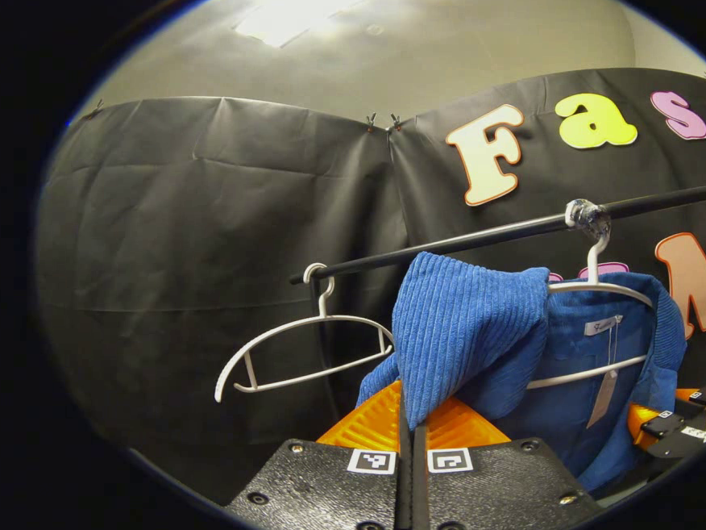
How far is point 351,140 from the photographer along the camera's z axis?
0.70m

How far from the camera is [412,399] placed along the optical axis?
0.10m

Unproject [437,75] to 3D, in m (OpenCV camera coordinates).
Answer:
(0.277, -0.873, 0.729)

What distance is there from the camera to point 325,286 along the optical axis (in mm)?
369

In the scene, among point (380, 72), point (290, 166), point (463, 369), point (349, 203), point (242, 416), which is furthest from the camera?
point (380, 72)

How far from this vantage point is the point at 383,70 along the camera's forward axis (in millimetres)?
819

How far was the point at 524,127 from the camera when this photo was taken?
0.43m

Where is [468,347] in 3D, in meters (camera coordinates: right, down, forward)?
(0.048, 0.041, 0.098)

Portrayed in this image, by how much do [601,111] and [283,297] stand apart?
0.84 metres

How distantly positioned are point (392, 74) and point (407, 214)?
753 mm

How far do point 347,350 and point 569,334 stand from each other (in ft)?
1.71

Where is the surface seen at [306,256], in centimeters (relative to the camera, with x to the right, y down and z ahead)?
(-10.0, -2.1, 54.4)

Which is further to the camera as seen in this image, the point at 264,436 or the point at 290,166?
the point at 290,166

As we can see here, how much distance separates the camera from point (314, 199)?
1.919 feet

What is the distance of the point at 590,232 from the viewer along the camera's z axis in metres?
0.13

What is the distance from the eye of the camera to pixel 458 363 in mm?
96

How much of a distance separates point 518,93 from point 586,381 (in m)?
0.75

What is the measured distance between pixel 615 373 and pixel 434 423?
20.2cm

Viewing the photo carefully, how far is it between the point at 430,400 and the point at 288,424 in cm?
48.1

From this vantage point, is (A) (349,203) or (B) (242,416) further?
(A) (349,203)

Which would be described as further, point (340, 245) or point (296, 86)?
point (296, 86)

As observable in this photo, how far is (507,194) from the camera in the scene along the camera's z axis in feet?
1.57

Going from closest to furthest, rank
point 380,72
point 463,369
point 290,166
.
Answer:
point 463,369, point 290,166, point 380,72
